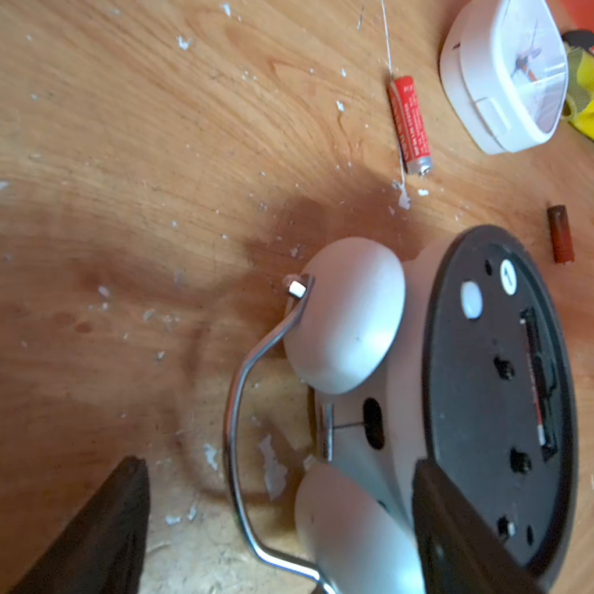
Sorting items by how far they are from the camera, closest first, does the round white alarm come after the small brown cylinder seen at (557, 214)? no
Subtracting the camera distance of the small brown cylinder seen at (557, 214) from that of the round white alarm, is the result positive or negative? negative
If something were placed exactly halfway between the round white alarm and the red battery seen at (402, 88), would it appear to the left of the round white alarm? yes
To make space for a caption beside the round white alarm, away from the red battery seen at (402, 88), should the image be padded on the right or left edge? right
